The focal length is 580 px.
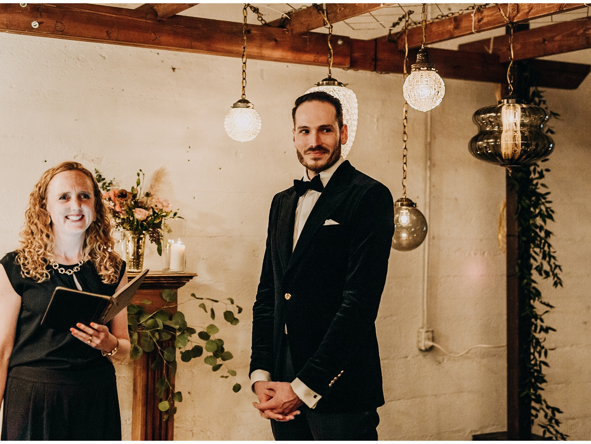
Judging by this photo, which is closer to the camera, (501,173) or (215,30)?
(215,30)

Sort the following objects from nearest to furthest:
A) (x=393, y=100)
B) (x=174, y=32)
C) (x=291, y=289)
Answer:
1. (x=291, y=289)
2. (x=174, y=32)
3. (x=393, y=100)

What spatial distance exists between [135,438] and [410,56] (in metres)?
2.58

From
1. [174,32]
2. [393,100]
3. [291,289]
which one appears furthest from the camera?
[393,100]

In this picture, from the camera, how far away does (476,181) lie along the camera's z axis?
3847 mm

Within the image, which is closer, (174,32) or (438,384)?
(174,32)

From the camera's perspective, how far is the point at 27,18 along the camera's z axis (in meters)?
2.67

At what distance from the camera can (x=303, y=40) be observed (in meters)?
3.15

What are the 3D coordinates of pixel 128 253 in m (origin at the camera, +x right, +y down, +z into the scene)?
(-0.83, 0.16, 2.90)

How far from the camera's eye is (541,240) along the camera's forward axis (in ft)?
12.0

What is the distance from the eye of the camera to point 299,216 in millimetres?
1964

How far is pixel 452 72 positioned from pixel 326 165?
1.91 meters

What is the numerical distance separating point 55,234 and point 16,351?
407mm

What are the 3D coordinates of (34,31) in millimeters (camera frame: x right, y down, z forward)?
(-1195, -871, 2694)

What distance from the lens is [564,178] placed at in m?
4.01

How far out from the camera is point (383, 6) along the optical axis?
2.50 meters

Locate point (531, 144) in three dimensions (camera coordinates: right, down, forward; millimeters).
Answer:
(1068, -349, 2636)

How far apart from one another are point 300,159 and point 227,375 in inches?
72.2

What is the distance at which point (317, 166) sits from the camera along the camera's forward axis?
1.94 metres

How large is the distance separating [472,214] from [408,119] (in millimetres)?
761

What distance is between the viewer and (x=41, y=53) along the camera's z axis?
9.97 feet

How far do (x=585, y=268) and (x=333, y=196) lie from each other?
2.89m

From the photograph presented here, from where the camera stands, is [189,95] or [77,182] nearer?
[77,182]
